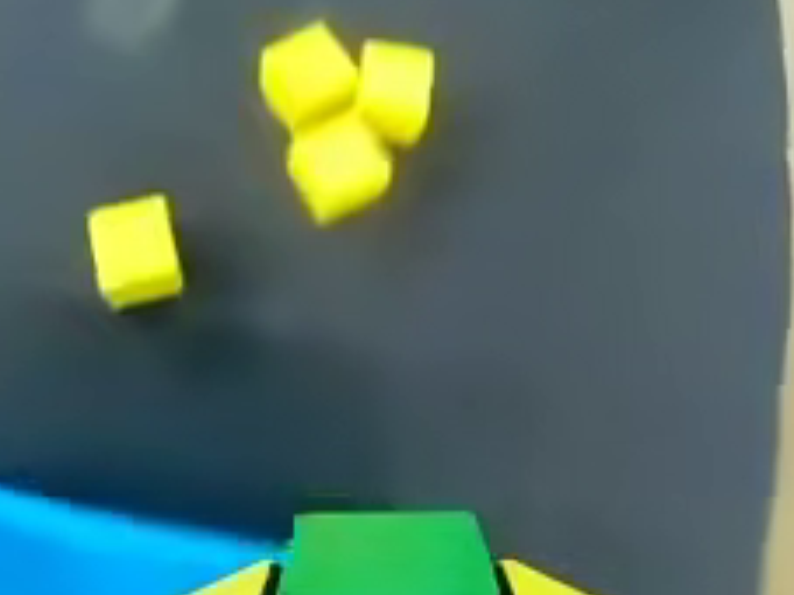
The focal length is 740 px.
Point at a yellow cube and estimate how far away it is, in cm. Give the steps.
Pixel: (341, 169)
Opposite edges: (297, 187), (382, 145)
Apparent span = sqrt((382 - 297)**2 + (187 - 145)**2) = 95 px
True span ~ 3.7 cm
Distance = focal length * true span / apparent span = 740 * 3.7 / 95 = 28.8 cm
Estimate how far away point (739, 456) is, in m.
0.32
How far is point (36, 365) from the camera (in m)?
0.27
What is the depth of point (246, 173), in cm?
30.2
